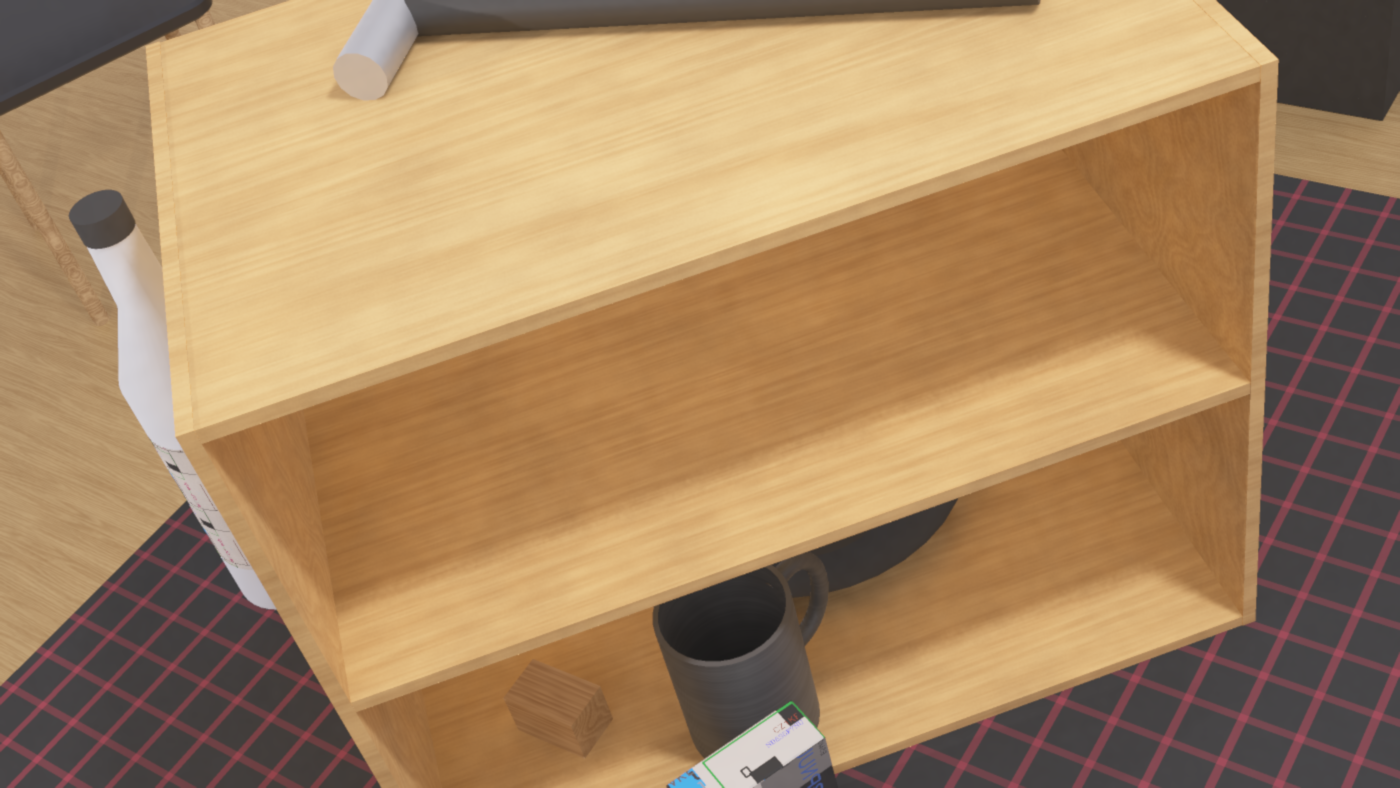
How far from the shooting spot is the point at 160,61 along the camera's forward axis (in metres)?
0.878

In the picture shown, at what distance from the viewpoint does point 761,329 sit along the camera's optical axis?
3.003ft

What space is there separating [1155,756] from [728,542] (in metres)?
0.271

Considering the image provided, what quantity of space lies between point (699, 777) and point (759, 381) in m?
0.202

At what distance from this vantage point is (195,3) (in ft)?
9.095

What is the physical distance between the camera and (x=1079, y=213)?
93.1cm

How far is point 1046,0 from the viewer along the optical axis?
29.89 inches

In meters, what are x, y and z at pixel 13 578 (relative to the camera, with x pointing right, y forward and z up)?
(-1.028, 2.566, -0.276)

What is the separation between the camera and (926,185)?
0.687m

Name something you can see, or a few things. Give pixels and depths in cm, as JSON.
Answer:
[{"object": "mug", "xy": [736, 633], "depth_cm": 96.1}]

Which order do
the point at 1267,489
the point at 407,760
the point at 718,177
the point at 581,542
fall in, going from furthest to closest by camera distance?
the point at 1267,489, the point at 407,760, the point at 581,542, the point at 718,177

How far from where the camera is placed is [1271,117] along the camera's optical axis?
71.4cm

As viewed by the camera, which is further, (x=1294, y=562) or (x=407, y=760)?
(x=1294, y=562)

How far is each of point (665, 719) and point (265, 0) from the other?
3.063m

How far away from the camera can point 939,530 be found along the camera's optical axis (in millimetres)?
1029

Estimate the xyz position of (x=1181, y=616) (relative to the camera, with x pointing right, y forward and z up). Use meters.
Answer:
(0.267, 0.951, -0.123)

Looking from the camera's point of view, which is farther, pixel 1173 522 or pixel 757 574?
pixel 1173 522

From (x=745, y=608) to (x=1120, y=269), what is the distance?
0.892ft
